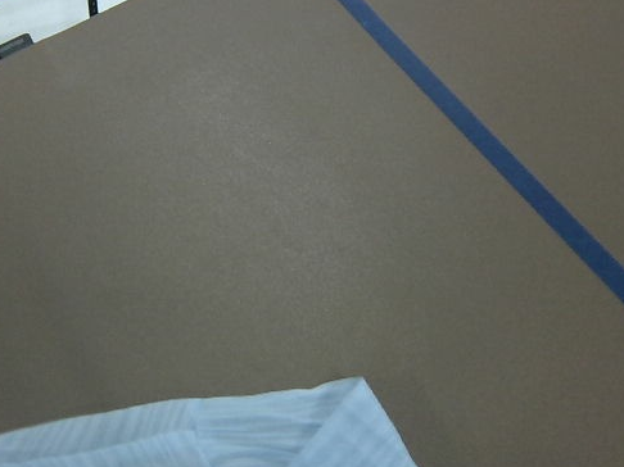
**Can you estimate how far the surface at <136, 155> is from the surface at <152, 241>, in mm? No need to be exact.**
around 44 millimetres

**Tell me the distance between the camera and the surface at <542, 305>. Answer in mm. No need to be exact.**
around 220 millimetres

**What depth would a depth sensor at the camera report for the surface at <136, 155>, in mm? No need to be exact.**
around 256 millimetres

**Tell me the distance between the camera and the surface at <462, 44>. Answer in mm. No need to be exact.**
around 276 millimetres

